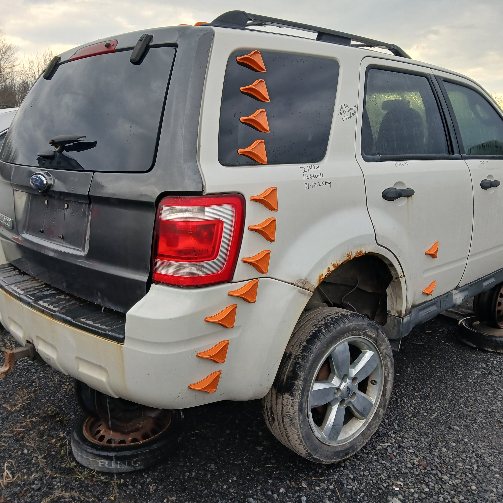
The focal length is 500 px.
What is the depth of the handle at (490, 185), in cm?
264.3
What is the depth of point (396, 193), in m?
2.09
